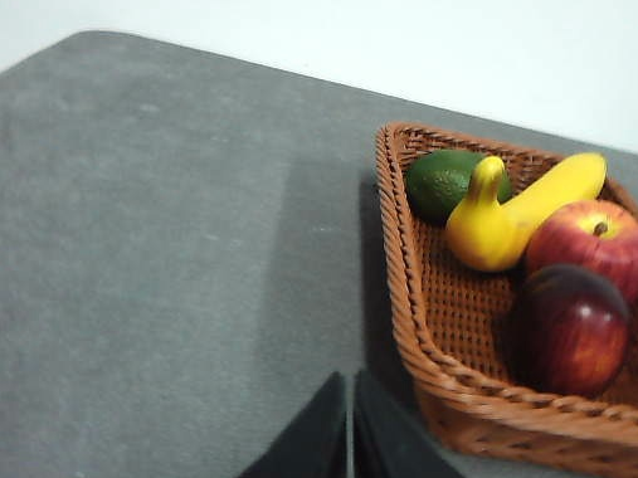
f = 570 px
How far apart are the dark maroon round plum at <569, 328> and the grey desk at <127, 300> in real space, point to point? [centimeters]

I get 22.2 centimeters.

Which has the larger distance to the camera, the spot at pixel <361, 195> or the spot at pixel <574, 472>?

The spot at pixel <361, 195> is the farther one.

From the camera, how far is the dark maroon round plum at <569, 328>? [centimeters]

Close to 26.4 centimeters.

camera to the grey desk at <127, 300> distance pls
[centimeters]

It's roughly 30.5 centimeters from the lens.

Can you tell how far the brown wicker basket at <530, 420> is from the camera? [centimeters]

21.5 centimeters or so.

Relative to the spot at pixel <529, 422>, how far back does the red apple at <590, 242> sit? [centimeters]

by 10.4 centimeters

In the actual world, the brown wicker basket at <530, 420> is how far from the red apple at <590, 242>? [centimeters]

My estimate is 14.5 centimeters.

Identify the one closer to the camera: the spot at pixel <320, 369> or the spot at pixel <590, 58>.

The spot at pixel <320, 369> is closest.

